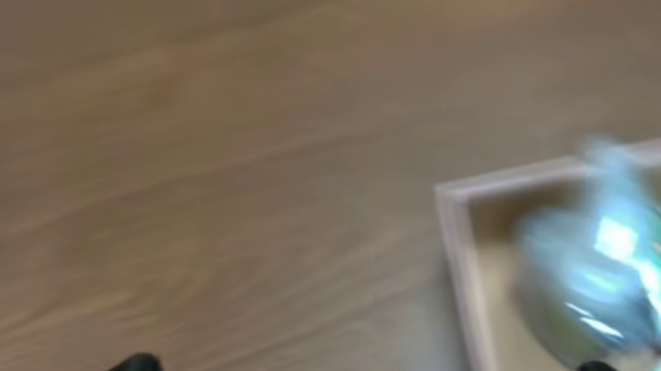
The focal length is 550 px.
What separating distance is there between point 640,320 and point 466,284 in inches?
3.34

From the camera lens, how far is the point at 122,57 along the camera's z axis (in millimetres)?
566

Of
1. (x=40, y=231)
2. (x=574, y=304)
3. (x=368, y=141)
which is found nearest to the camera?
(x=574, y=304)

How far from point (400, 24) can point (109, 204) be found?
30.6cm

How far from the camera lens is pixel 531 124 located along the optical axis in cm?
42.2

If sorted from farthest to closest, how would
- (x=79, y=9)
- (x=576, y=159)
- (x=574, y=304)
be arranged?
(x=79, y=9)
(x=576, y=159)
(x=574, y=304)

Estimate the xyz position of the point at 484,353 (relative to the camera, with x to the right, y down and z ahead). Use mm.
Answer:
(80, 87, 276)

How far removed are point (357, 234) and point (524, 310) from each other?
13.4 cm

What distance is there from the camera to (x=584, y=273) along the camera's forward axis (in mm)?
240

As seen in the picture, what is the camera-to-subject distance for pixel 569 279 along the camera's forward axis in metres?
0.249

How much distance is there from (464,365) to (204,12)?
42.3 cm

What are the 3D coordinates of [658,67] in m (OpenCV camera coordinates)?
(0.263, -0.095, 0.415)

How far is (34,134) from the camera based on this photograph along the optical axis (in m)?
0.550

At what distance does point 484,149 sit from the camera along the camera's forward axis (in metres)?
0.423

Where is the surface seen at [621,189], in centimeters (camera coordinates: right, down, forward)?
(11.9, 0.2, 21.4)

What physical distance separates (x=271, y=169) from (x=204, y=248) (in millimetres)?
84

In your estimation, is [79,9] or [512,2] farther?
[79,9]

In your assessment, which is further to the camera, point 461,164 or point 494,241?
point 461,164

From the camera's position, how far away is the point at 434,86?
0.461 meters

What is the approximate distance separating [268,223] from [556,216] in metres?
0.233

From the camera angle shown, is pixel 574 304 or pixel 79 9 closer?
pixel 574 304

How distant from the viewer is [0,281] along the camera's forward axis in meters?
0.480

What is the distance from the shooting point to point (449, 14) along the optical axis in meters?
0.491
